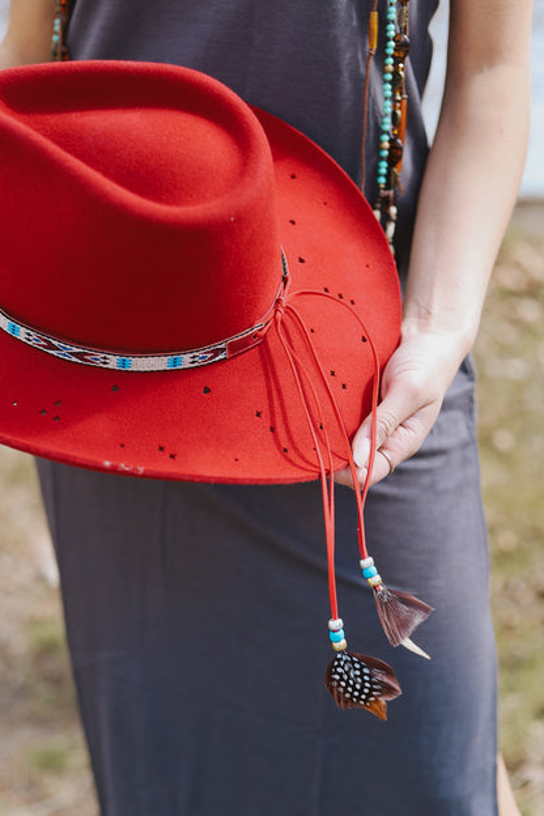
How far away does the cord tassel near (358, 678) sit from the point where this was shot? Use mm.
830 millimetres
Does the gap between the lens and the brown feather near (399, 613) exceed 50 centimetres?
Yep
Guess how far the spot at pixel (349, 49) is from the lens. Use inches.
37 inches
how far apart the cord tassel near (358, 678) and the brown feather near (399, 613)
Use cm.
5 centimetres
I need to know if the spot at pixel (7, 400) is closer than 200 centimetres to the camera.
Yep
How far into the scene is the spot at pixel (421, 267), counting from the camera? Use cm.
98 centimetres
